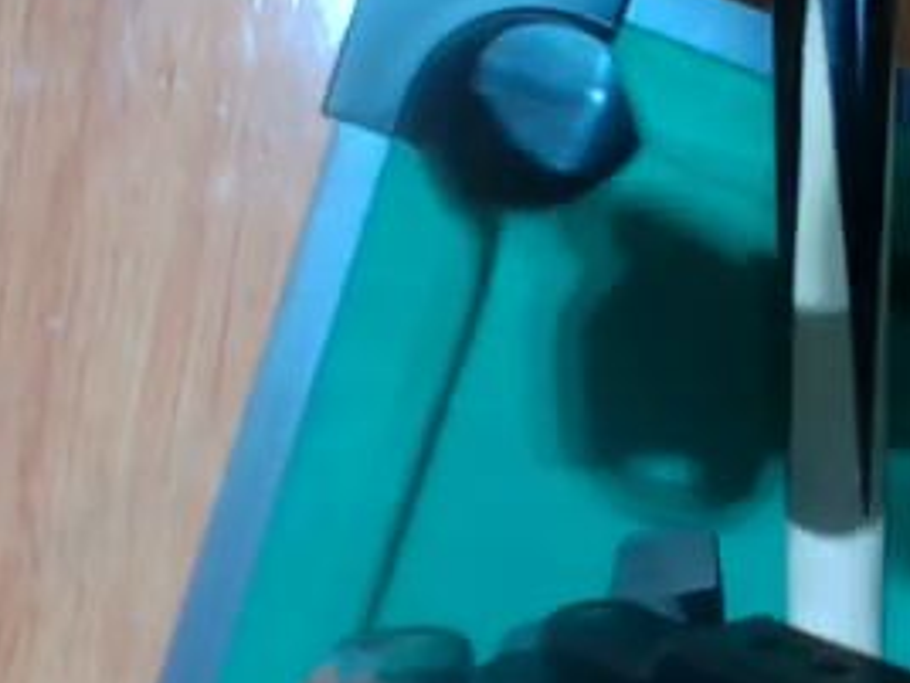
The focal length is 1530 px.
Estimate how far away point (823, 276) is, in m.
0.228
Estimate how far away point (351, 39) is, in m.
0.229
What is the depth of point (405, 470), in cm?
24.7
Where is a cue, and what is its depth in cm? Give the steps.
Pixel: (843, 229)
Edge pixels: (775, 117), (891, 117)
Size in the image = 891 - 775 = 116 px
Real size: about 1.7 cm
Depth = focal length * real size / size in the image = 1530 * 1.7 / 116 = 22.4 cm
